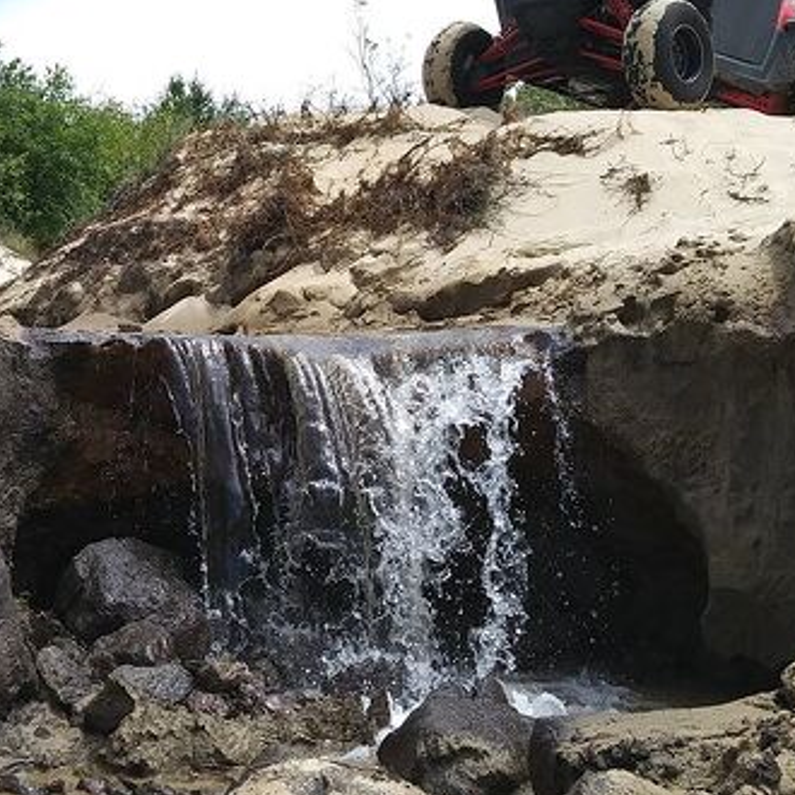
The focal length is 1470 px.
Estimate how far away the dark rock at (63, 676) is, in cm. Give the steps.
Opposite edges: (45, 645), (81, 710)
True size ~ 27.6 cm
Apparent size = sqrt((81 - 45)**2 + (710 - 645)**2) = 74 px
Distance from the camera = focal length * true size / apparent size = 1470 * 27.6 / 74 = 548.3 cm
